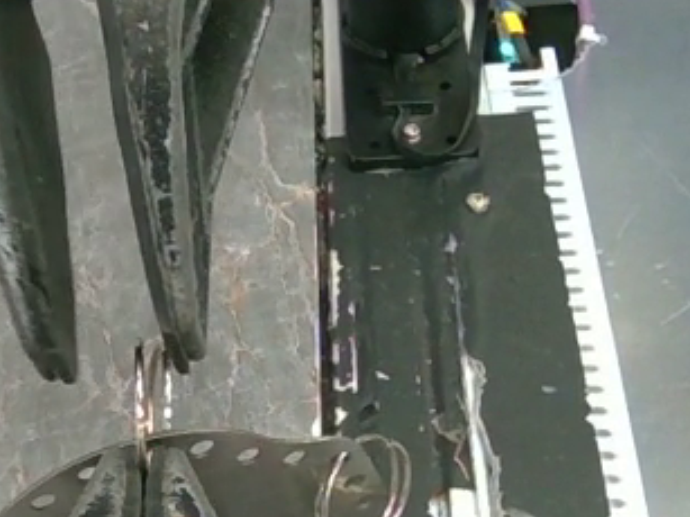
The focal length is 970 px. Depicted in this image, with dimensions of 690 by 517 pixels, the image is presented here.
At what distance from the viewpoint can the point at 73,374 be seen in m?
0.132

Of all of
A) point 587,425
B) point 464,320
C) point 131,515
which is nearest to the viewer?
point 131,515

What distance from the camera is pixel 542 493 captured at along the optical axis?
1.407ft

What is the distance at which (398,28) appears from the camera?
0.553m

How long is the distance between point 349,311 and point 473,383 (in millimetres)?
70

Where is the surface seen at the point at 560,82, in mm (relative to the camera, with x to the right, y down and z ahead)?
(114, -95, 575)

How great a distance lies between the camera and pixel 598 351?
1.548 feet

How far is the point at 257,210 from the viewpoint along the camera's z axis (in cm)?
52.7

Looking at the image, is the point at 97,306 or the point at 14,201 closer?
the point at 14,201

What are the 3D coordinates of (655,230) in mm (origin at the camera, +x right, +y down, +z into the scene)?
(147, -12, 513)

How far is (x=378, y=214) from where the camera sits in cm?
52.3

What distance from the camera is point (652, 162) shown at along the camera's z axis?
1.767 feet

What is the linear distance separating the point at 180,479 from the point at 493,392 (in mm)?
346

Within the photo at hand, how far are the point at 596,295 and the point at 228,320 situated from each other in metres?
0.175

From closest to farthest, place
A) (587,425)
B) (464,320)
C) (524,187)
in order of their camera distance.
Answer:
1. (587,425)
2. (464,320)
3. (524,187)

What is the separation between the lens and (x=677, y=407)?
45.5 cm

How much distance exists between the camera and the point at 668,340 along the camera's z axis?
47.5cm

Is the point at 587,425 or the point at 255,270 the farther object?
the point at 255,270

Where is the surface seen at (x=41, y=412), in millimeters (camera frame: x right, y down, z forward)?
(-148, 75, 454)

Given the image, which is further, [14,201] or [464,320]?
[464,320]

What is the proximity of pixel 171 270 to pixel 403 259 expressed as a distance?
15.03 inches

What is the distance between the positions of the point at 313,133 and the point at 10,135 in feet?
1.446
